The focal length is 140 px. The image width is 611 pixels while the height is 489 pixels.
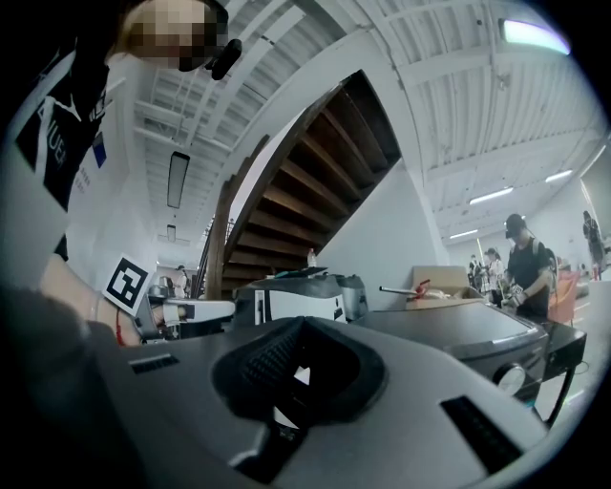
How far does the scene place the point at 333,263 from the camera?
1.98m

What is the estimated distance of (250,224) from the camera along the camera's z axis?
1413 millimetres

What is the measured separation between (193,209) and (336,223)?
2.83 meters

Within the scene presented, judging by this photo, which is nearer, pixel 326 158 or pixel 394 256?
pixel 326 158

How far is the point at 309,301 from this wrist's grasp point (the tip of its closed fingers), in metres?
0.60

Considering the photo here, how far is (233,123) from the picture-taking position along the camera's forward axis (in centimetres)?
114.9

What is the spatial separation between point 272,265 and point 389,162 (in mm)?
2097

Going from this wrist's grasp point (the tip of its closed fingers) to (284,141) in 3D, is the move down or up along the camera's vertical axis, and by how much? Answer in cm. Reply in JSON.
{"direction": "up", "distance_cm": 92.8}

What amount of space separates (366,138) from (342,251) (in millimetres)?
1399

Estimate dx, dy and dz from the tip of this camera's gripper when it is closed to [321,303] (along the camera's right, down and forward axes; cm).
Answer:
(8.2, 22.5, 58.2)

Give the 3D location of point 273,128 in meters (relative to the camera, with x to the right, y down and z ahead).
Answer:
(-0.302, -1.100, 1.095)

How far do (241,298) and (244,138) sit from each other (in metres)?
1.44

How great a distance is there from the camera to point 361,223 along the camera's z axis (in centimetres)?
183.5

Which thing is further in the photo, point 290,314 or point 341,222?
point 341,222

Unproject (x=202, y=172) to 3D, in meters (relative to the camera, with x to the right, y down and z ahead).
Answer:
(-1.513, -1.099, 1.708)

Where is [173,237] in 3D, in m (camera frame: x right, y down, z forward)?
(-3.365, -0.255, 2.887)

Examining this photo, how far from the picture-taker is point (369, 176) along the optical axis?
161.1 cm

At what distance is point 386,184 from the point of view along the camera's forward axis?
169.7 centimetres

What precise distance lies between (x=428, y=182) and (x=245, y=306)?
3104 millimetres

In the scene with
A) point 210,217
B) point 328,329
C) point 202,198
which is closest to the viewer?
point 328,329

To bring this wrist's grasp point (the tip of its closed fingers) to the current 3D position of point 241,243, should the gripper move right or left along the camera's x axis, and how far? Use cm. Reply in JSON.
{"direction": "left", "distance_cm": 65.6}

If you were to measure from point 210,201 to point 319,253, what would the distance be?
2.09 meters

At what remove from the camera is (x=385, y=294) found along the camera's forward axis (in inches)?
59.61

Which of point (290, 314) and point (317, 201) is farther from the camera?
point (317, 201)

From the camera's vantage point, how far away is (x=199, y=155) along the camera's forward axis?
143.2 centimetres

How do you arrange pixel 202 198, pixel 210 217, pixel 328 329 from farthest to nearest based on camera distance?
pixel 210 217
pixel 202 198
pixel 328 329

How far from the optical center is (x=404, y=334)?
35.8cm
